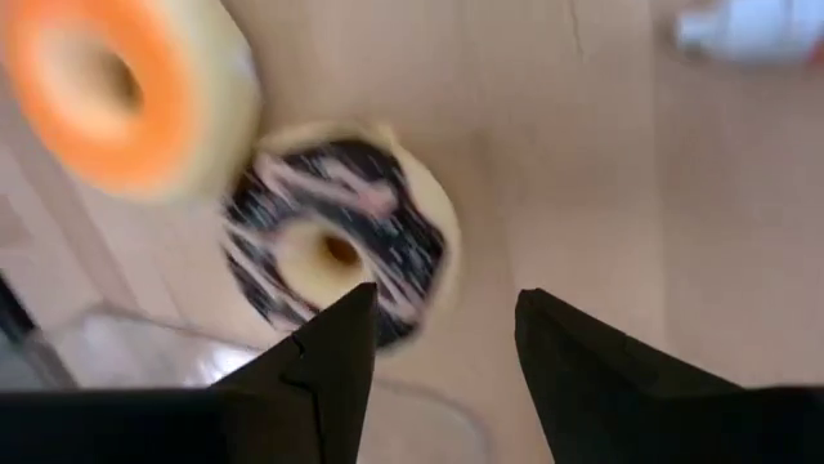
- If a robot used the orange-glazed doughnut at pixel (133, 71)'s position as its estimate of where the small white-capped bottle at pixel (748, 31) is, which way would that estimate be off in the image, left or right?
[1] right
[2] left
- 2
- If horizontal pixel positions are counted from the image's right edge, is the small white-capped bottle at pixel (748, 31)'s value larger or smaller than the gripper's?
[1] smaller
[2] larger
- 1
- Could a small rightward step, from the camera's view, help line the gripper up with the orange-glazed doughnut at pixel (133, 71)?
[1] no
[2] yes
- 1
